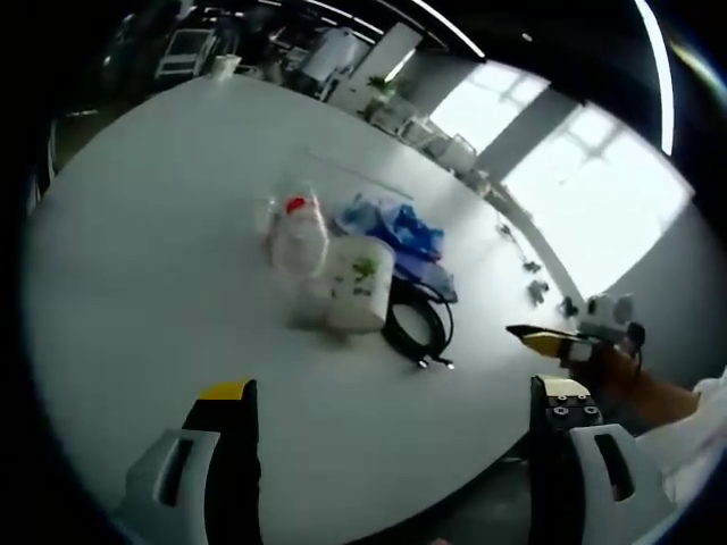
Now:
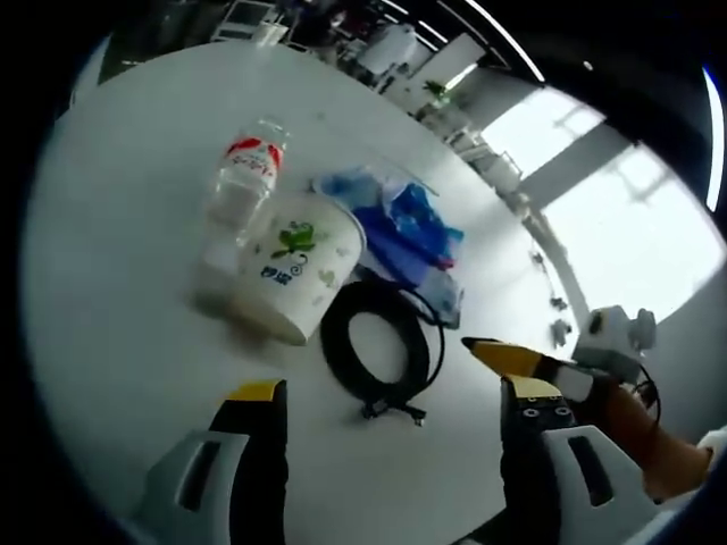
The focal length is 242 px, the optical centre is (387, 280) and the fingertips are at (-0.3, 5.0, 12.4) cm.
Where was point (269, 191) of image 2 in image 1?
[327, 237]
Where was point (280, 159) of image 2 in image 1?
[319, 209]
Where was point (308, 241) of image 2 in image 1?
[371, 267]
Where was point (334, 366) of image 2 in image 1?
[391, 342]
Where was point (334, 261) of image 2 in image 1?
[386, 276]
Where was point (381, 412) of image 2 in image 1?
[426, 365]
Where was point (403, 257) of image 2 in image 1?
[405, 259]
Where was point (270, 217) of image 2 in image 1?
[335, 256]
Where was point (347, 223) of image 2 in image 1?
[386, 250]
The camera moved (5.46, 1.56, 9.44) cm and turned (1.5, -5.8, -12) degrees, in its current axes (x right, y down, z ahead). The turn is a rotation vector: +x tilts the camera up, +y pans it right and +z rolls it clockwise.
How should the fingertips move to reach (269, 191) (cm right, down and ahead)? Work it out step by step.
Same point in image 1: (327, 237)
Lens distortion: too large to triangulate
Estimated depth ~ 14.4 cm
Right of the camera ~ -8.1 cm
Down from the camera ~ -6.1 cm
From the fingertips = (right, down, depth) - fingertips = (-8.1, -6.1, 14.4) - (-0.3, 5.0, 12.4) = (-7.8, -11.1, 2.0) cm
Between the fingers? no
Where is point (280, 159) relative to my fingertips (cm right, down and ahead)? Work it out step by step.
Same point in image 1: (319, 209)
Lens distortion: too large to triangulate
Estimated depth ~ 16.0 cm
Right of the camera ~ -8.5 cm
Down from the camera ~ -9.6 cm
From the fingertips = (right, down, depth) - fingertips = (-8.5, -9.6, 16.0) - (-0.3, 5.0, 12.4) = (-8.2, -14.6, 3.6) cm
Between the fingers? no
